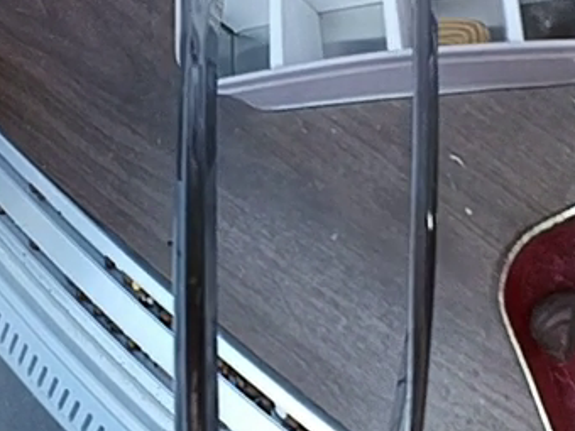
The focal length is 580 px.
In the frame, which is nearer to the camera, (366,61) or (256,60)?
(366,61)

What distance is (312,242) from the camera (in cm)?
27.2

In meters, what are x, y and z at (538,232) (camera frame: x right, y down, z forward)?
(0.100, 0.006, 0.214)

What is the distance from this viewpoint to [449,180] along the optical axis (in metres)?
0.25

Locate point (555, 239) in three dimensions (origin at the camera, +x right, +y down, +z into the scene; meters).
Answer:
(0.112, 0.009, 0.222)

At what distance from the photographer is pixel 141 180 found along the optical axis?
310 mm

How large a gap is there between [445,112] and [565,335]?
11.0 cm

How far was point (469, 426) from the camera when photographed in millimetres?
243

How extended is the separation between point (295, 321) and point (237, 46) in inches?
5.60

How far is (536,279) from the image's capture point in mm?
226

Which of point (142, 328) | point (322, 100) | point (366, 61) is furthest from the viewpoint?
point (142, 328)

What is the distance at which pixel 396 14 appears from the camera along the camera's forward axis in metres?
0.21

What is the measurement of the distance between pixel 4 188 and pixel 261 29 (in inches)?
8.17

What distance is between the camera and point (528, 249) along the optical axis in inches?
8.62

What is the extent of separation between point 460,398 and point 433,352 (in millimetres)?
25

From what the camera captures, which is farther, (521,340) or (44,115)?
(44,115)

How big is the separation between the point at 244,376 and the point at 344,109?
0.14 meters

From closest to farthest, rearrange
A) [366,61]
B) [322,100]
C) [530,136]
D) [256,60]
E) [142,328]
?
[366,61]
[530,136]
[322,100]
[256,60]
[142,328]

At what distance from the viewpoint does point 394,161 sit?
0.26m

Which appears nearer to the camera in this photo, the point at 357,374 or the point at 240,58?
the point at 357,374

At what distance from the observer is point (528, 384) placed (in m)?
0.23

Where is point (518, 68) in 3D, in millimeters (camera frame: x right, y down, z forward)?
(90, -57, 206)

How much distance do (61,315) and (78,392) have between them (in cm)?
4.9
